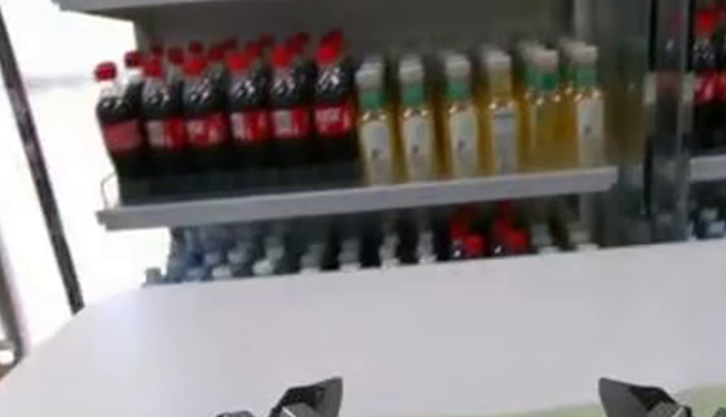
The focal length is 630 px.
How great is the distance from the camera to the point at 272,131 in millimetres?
1074

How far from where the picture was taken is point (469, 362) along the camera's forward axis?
1.289 ft

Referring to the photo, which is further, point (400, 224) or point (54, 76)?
point (54, 76)

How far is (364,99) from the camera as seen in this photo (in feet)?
3.438

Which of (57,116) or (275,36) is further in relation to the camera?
(57,116)

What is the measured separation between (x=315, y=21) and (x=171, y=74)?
38.0 centimetres

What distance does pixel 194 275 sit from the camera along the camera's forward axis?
1.228 metres

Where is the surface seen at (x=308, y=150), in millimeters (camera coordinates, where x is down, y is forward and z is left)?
(-96, 1080, 88)

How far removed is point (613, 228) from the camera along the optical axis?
1070 millimetres

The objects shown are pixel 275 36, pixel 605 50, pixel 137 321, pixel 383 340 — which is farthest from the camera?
pixel 275 36

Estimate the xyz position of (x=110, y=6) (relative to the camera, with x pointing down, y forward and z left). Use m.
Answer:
(-0.315, 1.046, 0.390)

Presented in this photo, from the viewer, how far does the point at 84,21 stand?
64.60 inches

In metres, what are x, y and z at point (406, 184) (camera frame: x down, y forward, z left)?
(-0.039, 1.069, -0.078)

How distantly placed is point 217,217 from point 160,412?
73.2cm

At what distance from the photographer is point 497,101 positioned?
40.57 inches

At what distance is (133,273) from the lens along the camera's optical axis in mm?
1826

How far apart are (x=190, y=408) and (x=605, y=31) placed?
0.896 meters

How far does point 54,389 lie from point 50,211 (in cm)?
67.4

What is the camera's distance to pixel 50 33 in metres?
1.665

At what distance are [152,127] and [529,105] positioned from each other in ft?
2.055

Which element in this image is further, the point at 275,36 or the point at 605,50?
the point at 275,36

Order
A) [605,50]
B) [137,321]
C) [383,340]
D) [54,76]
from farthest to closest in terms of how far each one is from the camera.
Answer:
[54,76] → [605,50] → [137,321] → [383,340]

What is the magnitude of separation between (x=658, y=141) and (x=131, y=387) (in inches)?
31.92
